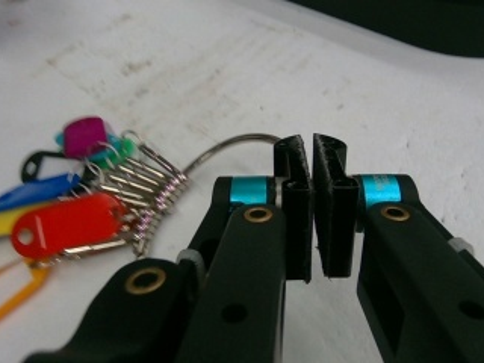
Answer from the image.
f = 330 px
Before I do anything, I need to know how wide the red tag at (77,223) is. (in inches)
0.8
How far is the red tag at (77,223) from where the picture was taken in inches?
5.6
